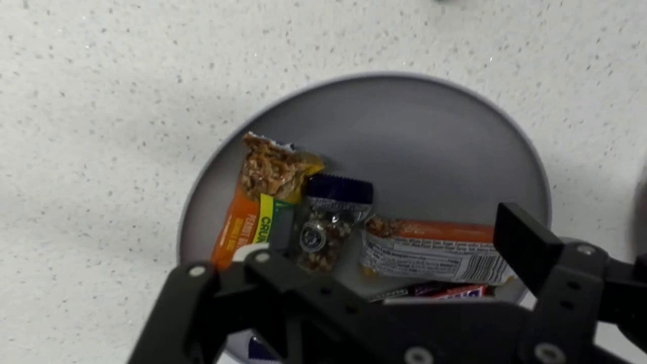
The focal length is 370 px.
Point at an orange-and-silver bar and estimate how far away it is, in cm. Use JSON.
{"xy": [434, 253], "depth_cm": 24.9}
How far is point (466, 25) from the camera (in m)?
0.22
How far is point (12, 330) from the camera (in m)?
0.27
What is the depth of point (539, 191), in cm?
26.4
